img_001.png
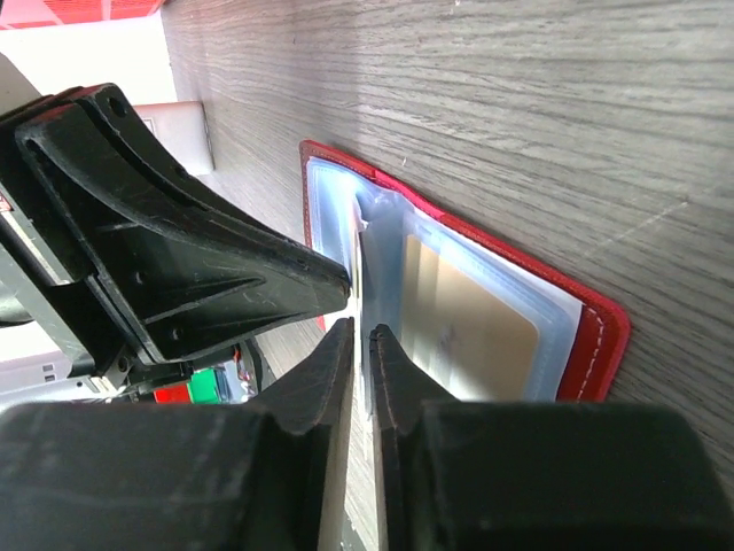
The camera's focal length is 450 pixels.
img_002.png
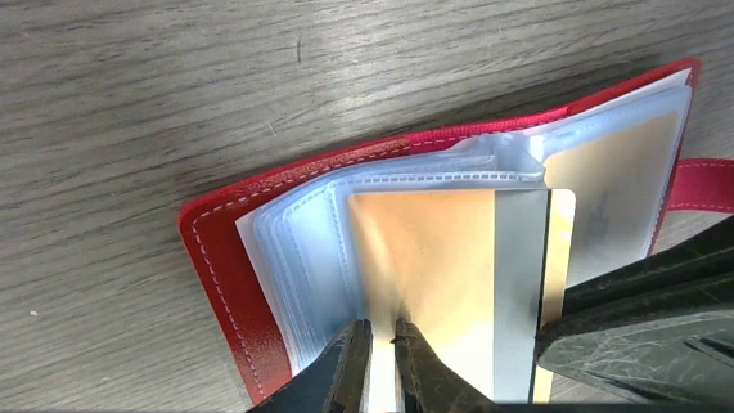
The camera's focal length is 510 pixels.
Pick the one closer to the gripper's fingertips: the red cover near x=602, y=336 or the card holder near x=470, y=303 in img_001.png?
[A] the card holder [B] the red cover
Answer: A
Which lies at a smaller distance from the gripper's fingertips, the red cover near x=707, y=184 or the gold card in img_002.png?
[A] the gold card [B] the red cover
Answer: A
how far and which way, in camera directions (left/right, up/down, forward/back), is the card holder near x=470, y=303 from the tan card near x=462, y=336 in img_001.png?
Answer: right: 0.0 inches; up: 0.4 inches; back: 0.3 inches
